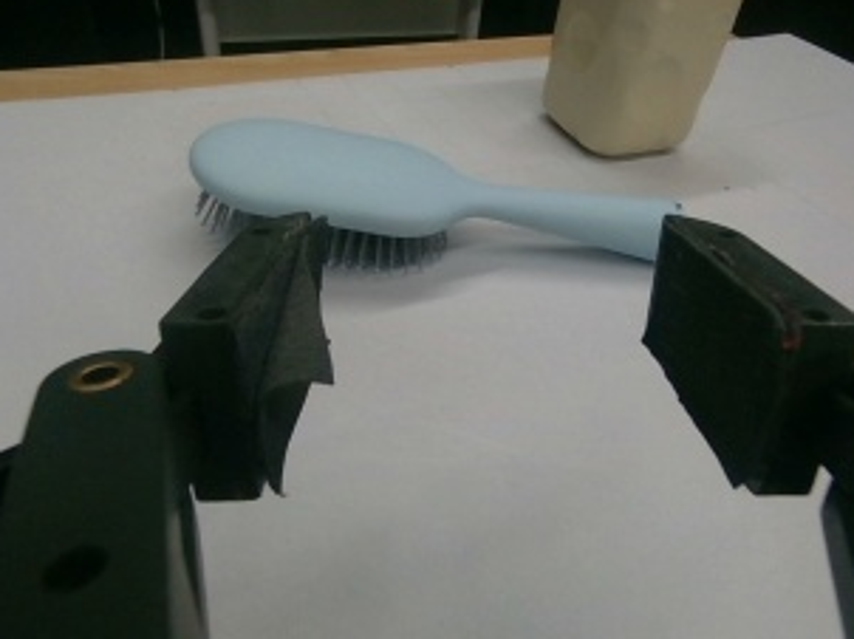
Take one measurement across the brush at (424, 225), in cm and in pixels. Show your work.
Actual size ~ 4.8 cm
Opposite edges: (418, 263), (437, 160)
Apparent size = sqrt((437 - 418)**2 + (263 - 160)**2) = 105 px
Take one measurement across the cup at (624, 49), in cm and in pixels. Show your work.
Actual size ~ 9.5 cm
Opposite edges: (556, 36), (714, 68)
Apparent size = sqrt((714 - 556)**2 + (68 - 36)**2) = 161 px
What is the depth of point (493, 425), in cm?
22.1
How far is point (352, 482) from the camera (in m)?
0.198
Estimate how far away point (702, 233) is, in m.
0.102
